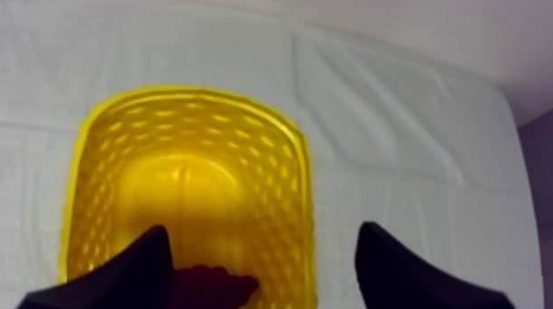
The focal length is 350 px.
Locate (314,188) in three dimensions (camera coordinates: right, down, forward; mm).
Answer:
(44, 39, 401)

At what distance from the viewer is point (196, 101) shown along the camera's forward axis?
0.289 meters

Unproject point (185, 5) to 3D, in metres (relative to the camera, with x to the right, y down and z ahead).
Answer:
(-0.127, -0.207, 0.445)

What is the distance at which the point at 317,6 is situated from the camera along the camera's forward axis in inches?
18.72

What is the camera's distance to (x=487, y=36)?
51.3 centimetres

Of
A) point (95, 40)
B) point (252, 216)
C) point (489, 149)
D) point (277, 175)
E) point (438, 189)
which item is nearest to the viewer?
point (277, 175)

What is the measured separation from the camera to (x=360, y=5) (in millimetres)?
474

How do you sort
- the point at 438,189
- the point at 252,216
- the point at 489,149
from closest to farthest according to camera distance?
the point at 252,216 < the point at 438,189 < the point at 489,149

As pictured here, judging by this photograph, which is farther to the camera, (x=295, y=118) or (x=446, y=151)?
(x=446, y=151)

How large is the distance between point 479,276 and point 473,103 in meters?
0.311

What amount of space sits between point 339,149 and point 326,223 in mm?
98

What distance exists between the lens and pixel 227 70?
1.400 ft

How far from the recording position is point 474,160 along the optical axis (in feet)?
1.663

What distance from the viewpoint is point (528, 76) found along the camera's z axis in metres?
0.600

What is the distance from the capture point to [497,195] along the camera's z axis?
49.9 cm

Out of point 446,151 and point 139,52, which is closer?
point 139,52

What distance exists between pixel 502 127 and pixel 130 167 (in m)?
0.633

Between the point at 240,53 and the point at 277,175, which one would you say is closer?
the point at 277,175

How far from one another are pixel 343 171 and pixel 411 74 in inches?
9.25

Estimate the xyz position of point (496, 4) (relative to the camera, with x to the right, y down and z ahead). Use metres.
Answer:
(0.354, -0.244, 0.445)

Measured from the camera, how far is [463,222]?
1.483 feet
